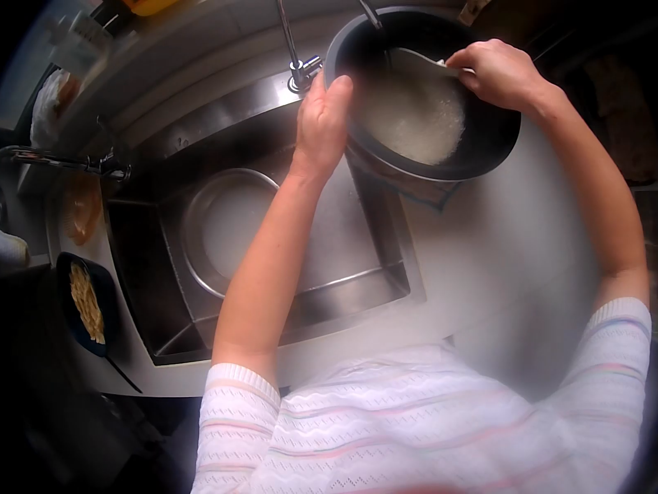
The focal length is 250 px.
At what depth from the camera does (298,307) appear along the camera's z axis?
1.982 feet

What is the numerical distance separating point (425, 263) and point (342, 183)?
0.266m

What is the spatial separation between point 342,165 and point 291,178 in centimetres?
33.9

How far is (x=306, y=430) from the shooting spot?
0.189 m

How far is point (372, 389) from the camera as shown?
0.768 feet

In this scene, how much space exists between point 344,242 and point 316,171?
13.57 inches

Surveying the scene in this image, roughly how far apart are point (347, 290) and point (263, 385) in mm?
370

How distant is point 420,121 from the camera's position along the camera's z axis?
0.332 meters

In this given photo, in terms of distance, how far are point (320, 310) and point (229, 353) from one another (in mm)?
366

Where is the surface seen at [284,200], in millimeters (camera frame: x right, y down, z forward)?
(-43, -44, 240)

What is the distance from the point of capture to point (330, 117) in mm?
203

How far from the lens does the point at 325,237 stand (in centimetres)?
57.1

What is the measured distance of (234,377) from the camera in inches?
8.43

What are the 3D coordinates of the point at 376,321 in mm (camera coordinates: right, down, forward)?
(75, 121, 393)

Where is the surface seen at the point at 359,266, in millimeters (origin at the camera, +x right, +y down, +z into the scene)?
(67, 45, 563)

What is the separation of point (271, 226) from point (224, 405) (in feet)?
0.588

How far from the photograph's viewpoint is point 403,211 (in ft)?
1.239

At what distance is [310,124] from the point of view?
8.15 inches
